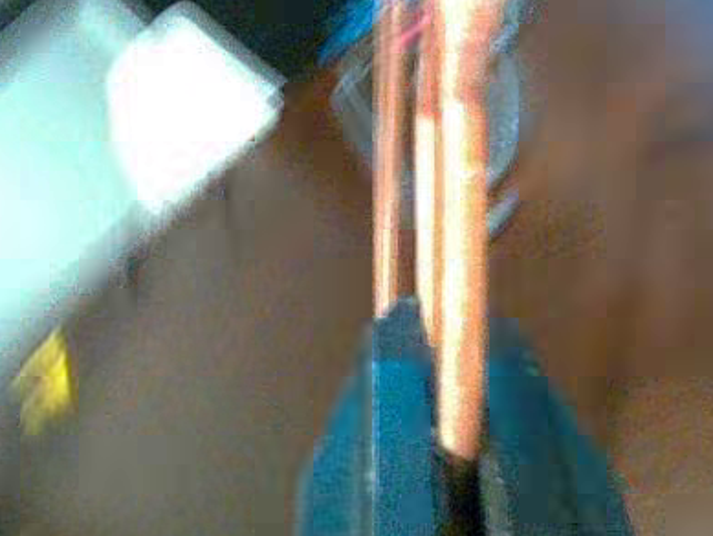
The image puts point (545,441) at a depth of 76 mm.
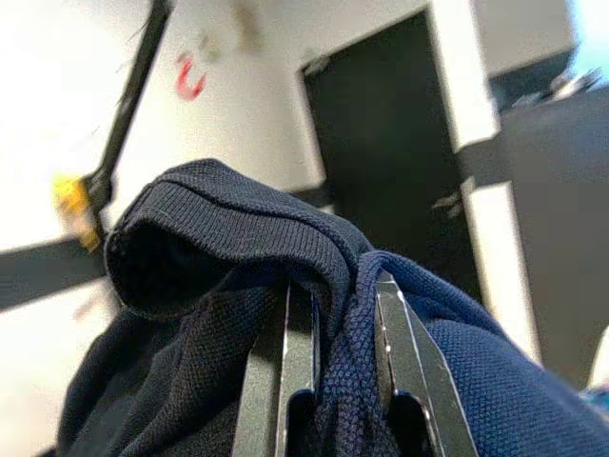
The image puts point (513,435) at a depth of 77 mm.
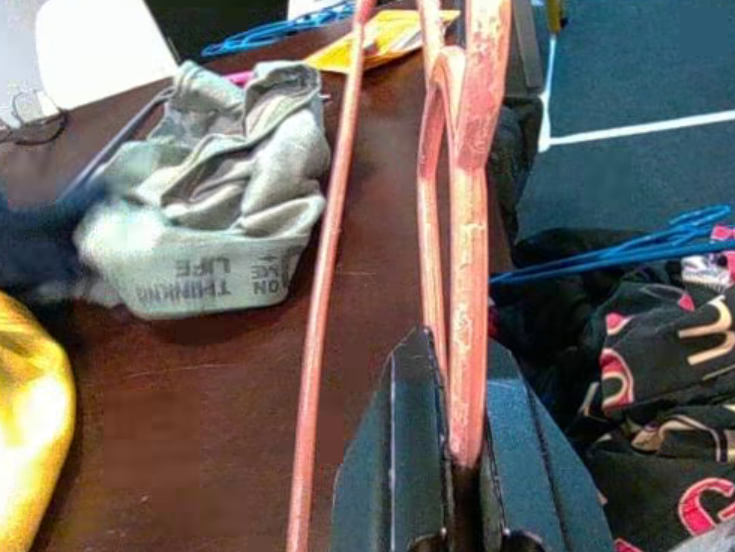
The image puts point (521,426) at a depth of 77 mm.
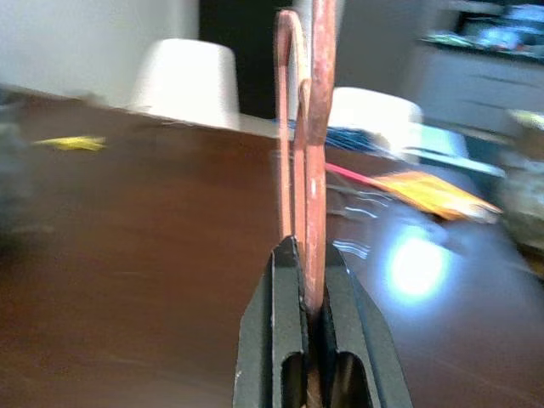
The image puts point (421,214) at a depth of 505 mm.
